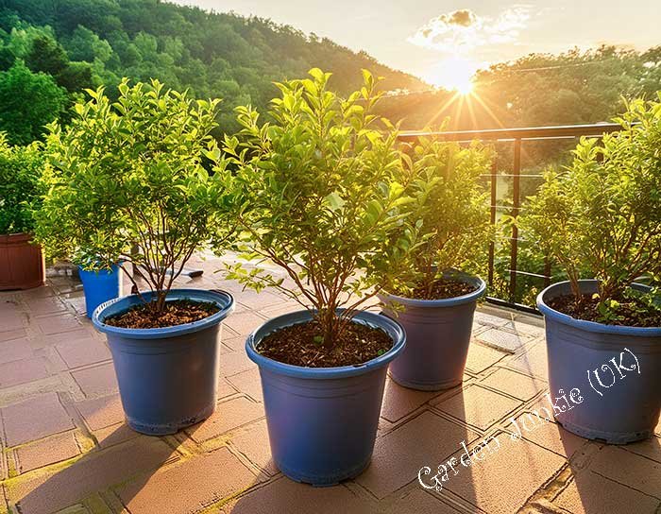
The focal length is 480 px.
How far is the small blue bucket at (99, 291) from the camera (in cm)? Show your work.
Edges: (90, 270), (90, 317)
True size: about 29.0 cm
Size in the image = 317 - 270 = 47 px
Depth = focal length * true size / size in the image = 480 * 29.0 / 47 = 296.2 cm
